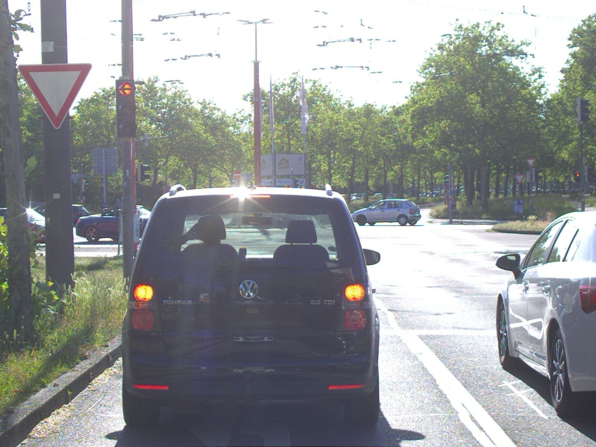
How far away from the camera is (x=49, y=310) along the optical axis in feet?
41.8

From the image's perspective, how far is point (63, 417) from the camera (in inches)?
351

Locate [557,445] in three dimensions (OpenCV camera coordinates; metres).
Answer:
(1.65, 1.40, 8.14)

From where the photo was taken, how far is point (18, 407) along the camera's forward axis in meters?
8.59

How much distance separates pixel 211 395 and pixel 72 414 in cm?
167

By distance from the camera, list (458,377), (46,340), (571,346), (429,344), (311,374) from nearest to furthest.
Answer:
1. (311,374)
2. (571,346)
3. (458,377)
4. (46,340)
5. (429,344)

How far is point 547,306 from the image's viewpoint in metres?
9.76

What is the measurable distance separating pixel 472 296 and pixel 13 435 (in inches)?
552

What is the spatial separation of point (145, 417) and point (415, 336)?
22.9ft

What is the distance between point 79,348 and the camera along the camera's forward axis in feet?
39.4

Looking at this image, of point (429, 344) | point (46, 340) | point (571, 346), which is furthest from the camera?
point (429, 344)

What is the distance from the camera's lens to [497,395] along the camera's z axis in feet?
33.4

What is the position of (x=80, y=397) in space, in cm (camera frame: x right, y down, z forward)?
(-166, 131, 971)

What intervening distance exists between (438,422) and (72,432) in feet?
8.01

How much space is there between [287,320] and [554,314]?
2.43 metres

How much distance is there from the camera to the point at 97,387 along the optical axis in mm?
10371

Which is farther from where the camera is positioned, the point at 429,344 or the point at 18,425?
the point at 429,344

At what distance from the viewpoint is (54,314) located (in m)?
12.2

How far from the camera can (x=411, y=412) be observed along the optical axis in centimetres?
936

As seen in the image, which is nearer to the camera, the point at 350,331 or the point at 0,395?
the point at 350,331

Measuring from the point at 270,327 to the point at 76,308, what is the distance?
245 inches

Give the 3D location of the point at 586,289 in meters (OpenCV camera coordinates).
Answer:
(1.95, 0.44, 8.61)

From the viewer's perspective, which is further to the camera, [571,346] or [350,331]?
[571,346]
